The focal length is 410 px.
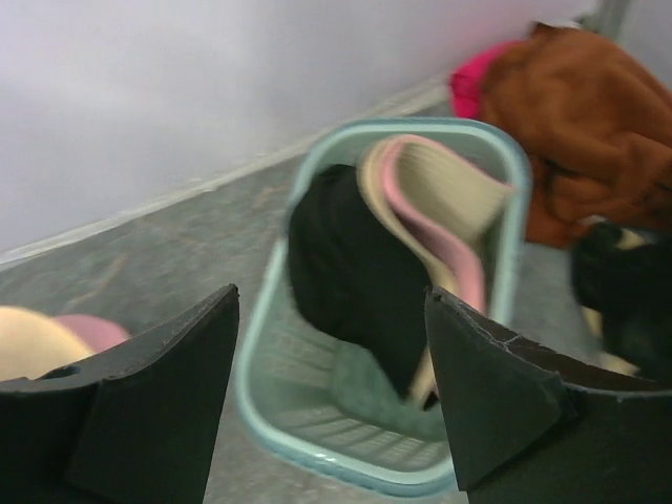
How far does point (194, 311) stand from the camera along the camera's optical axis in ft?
0.38

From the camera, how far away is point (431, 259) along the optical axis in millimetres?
286

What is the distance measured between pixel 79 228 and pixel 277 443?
2.017 ft

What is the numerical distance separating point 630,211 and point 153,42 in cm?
53.5

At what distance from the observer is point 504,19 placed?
1.681ft

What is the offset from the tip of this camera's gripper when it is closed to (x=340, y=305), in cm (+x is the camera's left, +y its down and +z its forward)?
(-0.6, 3.1, 23.1)

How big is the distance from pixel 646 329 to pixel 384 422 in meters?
0.26

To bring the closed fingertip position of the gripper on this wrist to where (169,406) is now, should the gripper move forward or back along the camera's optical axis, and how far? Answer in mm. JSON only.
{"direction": "back", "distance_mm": 62}

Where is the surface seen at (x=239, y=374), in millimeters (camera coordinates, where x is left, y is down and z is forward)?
(77, 97, 329)

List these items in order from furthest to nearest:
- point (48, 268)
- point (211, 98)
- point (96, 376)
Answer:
point (48, 268), point (211, 98), point (96, 376)

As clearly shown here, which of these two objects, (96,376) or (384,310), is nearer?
(96,376)

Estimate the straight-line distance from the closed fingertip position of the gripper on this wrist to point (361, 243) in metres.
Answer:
0.16

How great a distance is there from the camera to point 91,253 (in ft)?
2.29

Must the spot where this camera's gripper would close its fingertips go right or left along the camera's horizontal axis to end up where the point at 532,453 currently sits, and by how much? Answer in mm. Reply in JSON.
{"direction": "right", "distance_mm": 36}

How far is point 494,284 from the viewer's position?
0.31 meters

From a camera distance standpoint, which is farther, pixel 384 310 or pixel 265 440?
pixel 384 310

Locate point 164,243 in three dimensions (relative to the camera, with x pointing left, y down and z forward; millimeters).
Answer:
(274, -16, 652)

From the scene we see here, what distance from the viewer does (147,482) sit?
8.0 cm

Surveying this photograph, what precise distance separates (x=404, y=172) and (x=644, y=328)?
0.741 feet

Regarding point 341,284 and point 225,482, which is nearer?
point 341,284

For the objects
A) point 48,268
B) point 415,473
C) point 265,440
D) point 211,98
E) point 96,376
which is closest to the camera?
point 96,376

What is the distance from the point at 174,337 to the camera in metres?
0.10

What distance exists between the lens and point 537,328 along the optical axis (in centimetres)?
42.7

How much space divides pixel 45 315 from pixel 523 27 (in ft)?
2.78

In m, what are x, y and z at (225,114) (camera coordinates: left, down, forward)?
(0.149, -0.186, 0.550)

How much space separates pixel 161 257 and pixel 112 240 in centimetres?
12.1

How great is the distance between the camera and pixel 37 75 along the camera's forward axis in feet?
1.50
